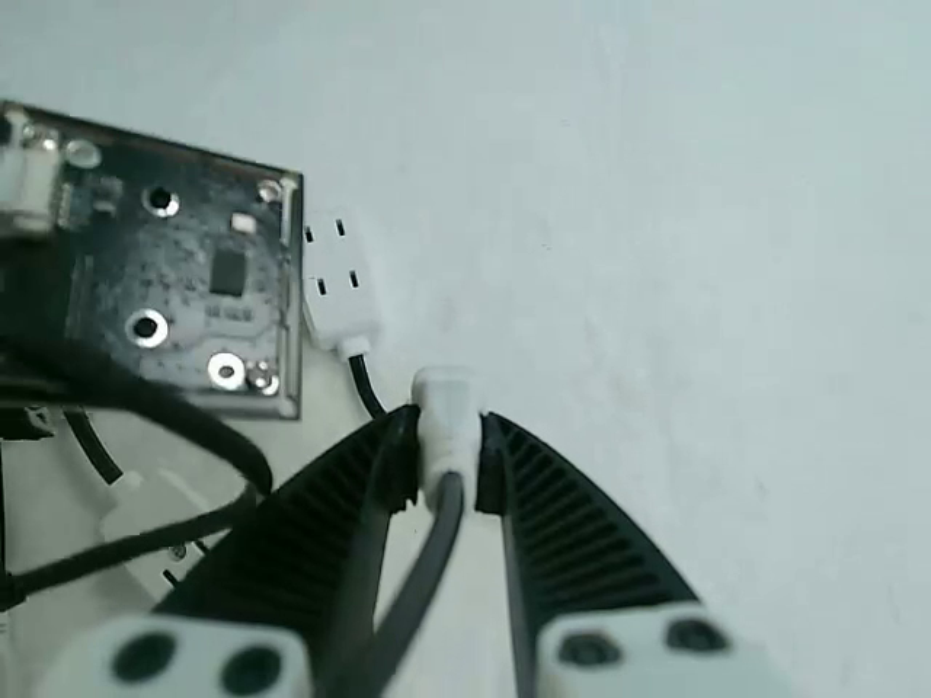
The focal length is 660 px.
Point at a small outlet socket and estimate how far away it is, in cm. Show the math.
Position in the image: (338, 284)
Edge pixels: (335, 209), (345, 357)
Size in the image = √((345 - 335)² + (357 - 209)²) = 148 px
Actual size ≈ 5.7 cm
Distance from the camera = focal length × actual size / size in the image = 660 × 5.7 / 148 = 25.4 cm
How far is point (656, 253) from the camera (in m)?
0.27
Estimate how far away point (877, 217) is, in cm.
28.5
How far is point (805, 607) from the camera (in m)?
0.22
